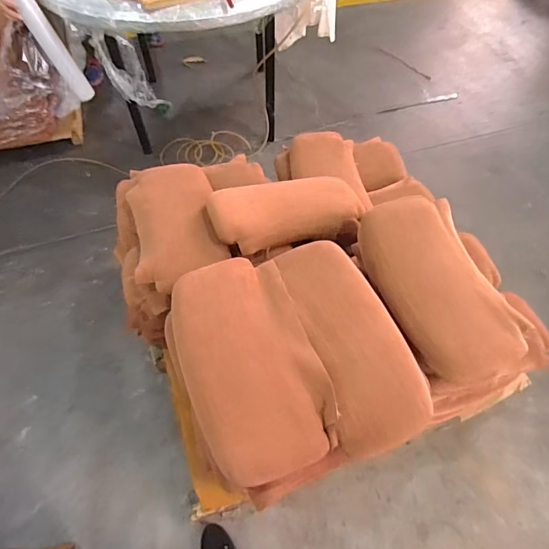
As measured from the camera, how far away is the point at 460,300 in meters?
0.906

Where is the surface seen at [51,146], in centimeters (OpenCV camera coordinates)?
(-110.6, -63.6, 208.0)

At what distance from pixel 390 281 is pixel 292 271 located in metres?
0.224

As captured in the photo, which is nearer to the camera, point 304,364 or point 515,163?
point 304,364

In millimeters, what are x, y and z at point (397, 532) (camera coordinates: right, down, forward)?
(356, 742, 1242)

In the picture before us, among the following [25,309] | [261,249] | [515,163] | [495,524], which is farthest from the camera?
[515,163]

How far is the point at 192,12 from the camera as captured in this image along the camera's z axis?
134.0 cm

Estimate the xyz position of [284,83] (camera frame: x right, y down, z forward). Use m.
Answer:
(0.054, -1.018, 2.205)

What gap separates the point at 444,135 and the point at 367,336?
5.370ft

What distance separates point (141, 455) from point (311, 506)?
0.557 m

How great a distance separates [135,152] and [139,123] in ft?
0.472

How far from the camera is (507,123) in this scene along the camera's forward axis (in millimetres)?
2278

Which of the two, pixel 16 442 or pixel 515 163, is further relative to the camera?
pixel 515 163

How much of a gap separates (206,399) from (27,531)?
0.919m

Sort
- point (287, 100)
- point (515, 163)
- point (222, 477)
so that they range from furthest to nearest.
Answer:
point (287, 100)
point (515, 163)
point (222, 477)

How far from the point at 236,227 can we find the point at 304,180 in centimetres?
30.3

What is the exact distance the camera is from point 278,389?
809mm

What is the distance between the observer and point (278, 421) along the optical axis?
2.555ft

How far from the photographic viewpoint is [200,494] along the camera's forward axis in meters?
1.203

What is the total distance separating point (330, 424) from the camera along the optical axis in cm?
77.6

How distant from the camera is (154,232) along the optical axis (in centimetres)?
114.7

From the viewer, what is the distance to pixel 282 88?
2210mm

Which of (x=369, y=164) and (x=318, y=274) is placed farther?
(x=369, y=164)
